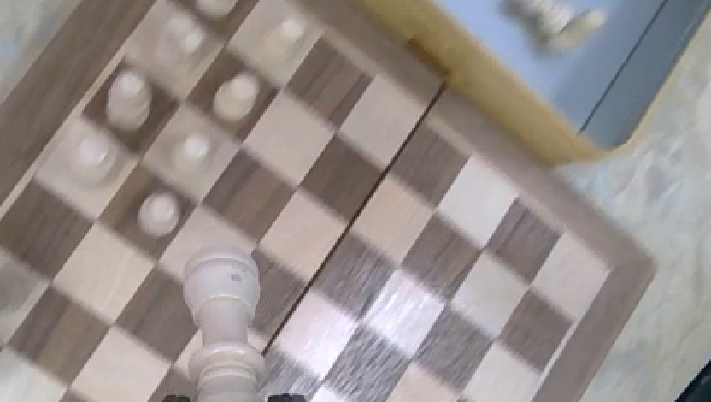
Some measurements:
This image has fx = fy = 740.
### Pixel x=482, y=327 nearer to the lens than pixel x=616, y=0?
yep

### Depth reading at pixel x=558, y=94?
around 39.5 centimeters

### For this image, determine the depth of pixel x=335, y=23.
around 33.2 centimeters

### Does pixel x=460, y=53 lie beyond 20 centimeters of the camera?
yep

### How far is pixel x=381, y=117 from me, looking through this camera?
around 33.5 centimeters

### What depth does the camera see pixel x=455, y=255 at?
around 34.2 centimeters

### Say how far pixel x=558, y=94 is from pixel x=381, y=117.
around 11.0 centimeters

